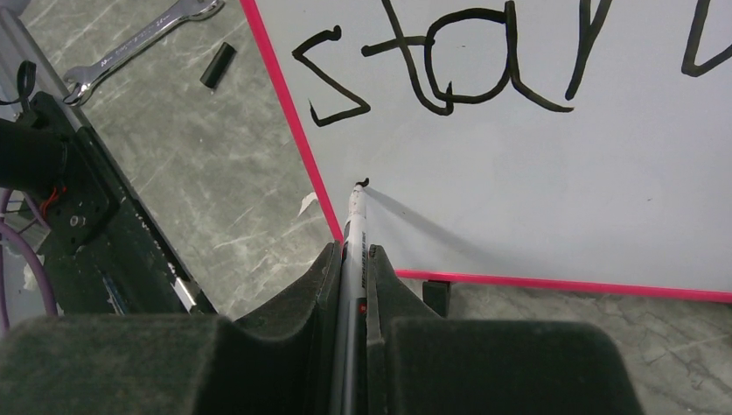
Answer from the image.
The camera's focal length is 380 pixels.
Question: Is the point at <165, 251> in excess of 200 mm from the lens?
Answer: yes

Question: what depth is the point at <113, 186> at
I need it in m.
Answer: around 0.363 m

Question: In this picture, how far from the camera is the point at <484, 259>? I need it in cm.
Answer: around 19.9 cm

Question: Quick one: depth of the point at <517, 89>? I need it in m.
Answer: around 0.138 m

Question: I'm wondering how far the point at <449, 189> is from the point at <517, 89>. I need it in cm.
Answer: around 5.5 cm

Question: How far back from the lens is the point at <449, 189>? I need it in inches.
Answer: around 6.9 in

